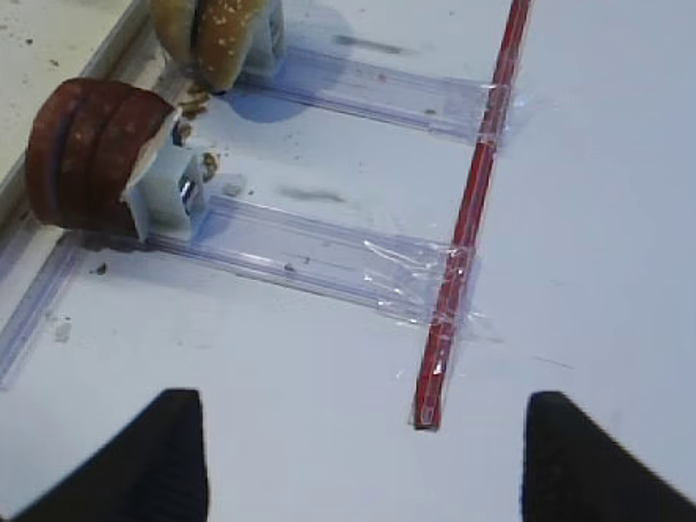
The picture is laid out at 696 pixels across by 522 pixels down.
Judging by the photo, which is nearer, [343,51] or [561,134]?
[561,134]

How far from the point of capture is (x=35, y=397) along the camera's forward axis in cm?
30.3

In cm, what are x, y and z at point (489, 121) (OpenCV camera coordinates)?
(7.3, -7.2, 39.1)

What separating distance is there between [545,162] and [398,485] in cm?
17.8

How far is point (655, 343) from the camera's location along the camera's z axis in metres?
0.322

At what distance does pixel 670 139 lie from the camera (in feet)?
1.270

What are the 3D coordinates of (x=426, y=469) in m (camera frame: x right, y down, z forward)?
(0.030, 0.078, 0.291)

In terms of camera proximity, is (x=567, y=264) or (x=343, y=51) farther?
(x=343, y=51)

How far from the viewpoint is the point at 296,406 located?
30.3 centimetres

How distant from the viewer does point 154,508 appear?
3.83 inches

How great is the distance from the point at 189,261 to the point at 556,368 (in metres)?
0.163

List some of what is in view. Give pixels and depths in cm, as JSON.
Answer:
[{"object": "red strip", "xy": [487, 151], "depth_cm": 38.0}]

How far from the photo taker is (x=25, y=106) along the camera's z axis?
38.4 centimetres

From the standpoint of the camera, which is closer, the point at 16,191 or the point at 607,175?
the point at 16,191

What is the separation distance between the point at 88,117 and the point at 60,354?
0.313ft

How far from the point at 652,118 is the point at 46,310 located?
1.006ft

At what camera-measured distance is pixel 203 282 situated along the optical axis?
33.3cm

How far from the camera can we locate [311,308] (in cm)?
32.7
